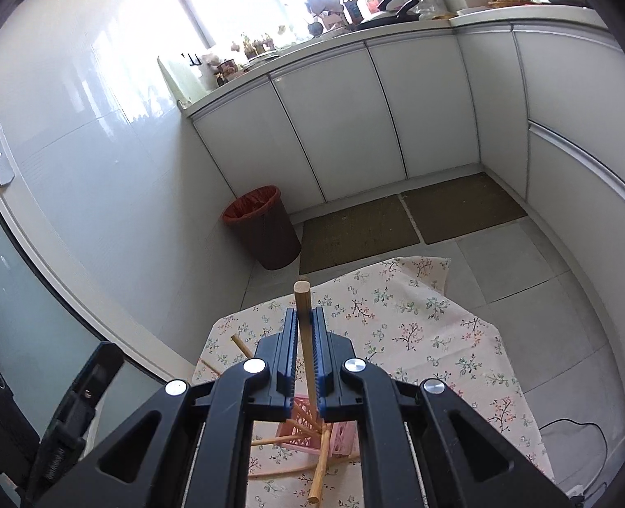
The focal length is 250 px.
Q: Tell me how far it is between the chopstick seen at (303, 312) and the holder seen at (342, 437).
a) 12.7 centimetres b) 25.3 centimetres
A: b)
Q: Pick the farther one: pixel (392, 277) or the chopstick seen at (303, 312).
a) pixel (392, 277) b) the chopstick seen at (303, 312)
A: a)
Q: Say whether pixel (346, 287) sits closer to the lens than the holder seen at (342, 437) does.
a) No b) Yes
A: a)
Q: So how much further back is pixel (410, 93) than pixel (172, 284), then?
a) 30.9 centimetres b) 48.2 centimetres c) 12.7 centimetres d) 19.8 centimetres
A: c)
